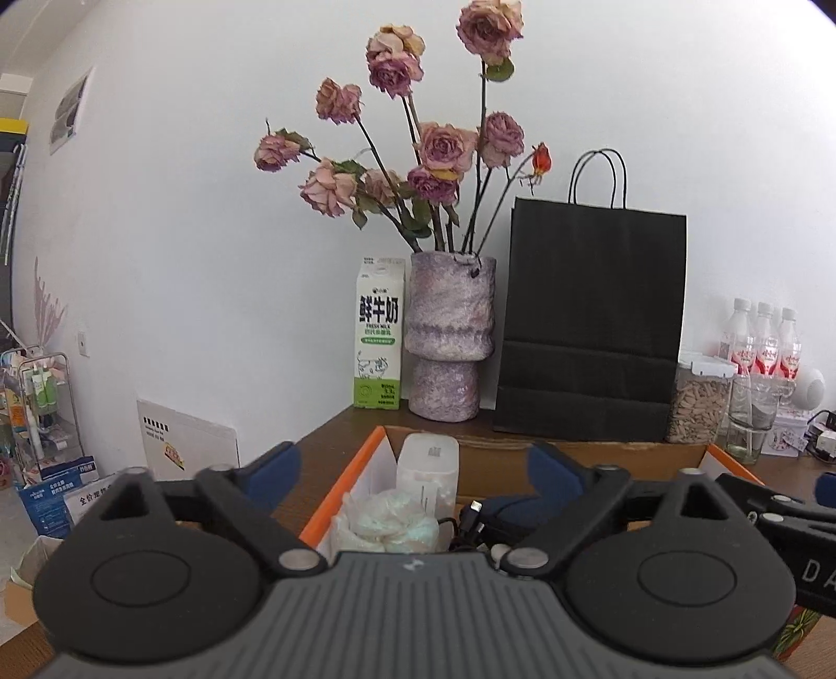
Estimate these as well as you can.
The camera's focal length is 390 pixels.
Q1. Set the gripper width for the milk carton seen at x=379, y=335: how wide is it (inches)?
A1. 2.8 in

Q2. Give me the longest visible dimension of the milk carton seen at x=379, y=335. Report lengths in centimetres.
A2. 23.6 cm

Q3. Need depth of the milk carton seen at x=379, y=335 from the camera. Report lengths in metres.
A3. 0.593 m

